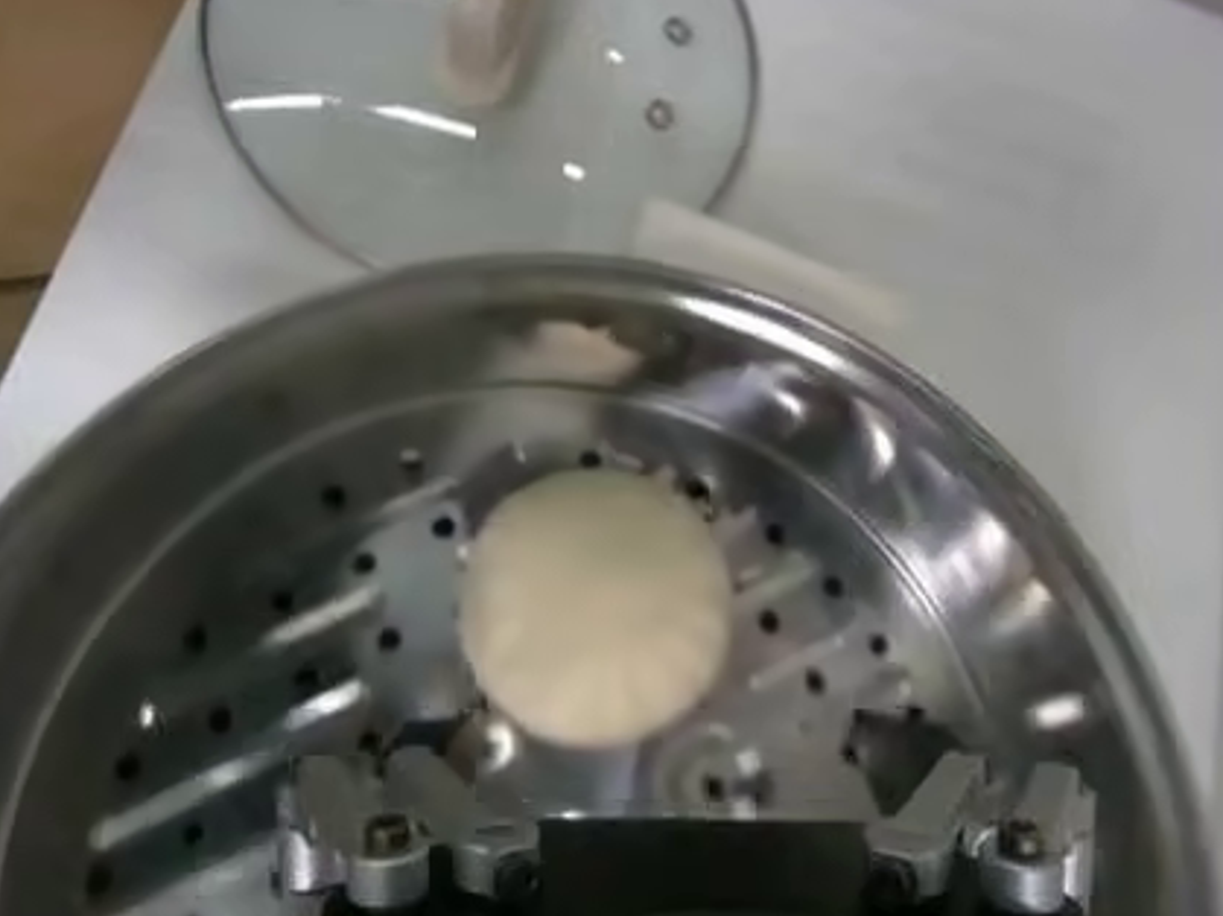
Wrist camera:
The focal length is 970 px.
The depth of the bun seen at (588, 611) is 24 cm.
In reality, the bun seen at (588, 611) is 7 cm wide.
